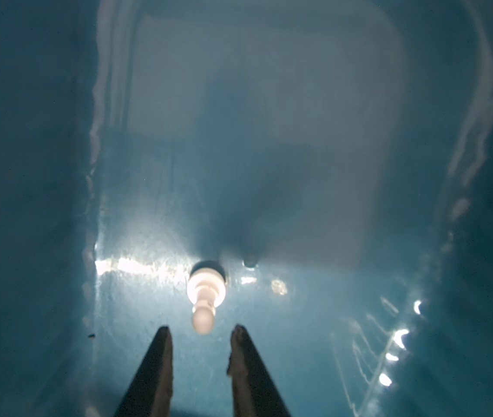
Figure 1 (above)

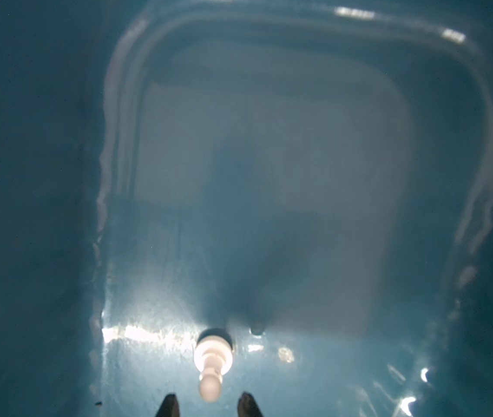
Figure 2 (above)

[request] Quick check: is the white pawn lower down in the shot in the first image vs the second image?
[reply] No
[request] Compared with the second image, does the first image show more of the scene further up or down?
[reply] Down
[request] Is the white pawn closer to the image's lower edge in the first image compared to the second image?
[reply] No
